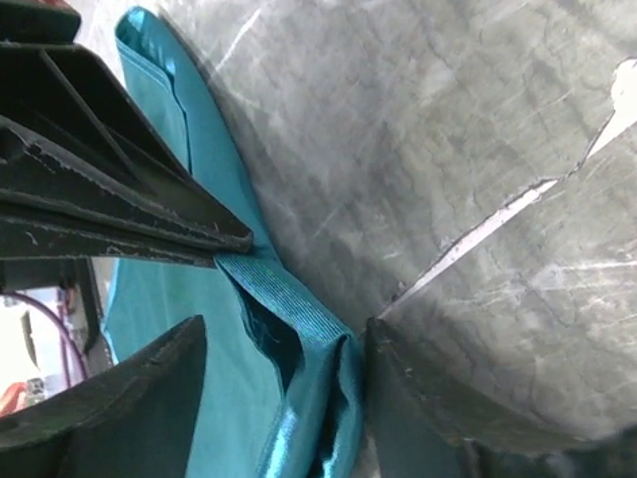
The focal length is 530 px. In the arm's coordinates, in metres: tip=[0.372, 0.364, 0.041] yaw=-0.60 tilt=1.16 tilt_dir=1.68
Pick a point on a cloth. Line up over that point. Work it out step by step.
Cloth: pixel (254, 400)
Going straight down, the gripper lands at: (284, 331)
Gap right in the picture ≈ -0.061 m
Gap up in the picture ≈ -0.044 m
Picture right, in the arm's axes = (cos(yaw), sin(yaw)) = (cos(-0.60), sin(-0.60)) = (0.825, -0.565)
Picture up, in the arm's axes = (-sin(yaw), cos(yaw)) = (0.565, 0.825)
Move = gap right × picture right + gap up × picture up = -0.061 × (0.825, -0.565) + (-0.044) × (0.565, 0.825) = (-0.075, -0.002) m
Target = tip + move = (0.372, 0.364) + (-0.075, -0.002) = (0.297, 0.362) m
Length of the move = √((-0.075)² + (-0.002)²) = 0.075 m
Already lined up (within 0.02 m)? 0.075 ≥ 0.02, so no
